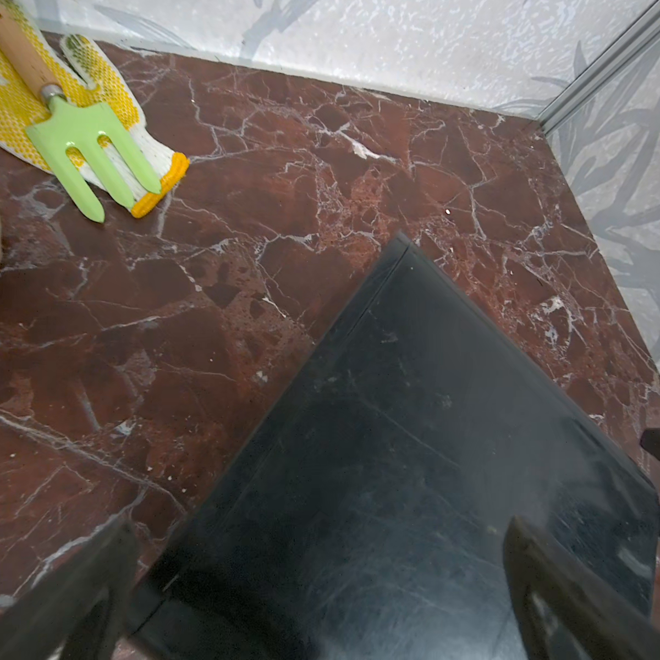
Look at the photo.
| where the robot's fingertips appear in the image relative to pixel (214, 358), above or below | Below |
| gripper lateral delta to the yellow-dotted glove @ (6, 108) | Left 9.9 inches |
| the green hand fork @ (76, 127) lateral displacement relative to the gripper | Left 8.0 inches |
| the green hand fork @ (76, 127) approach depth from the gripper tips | 11.3 inches |
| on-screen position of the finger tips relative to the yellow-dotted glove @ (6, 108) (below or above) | Below |
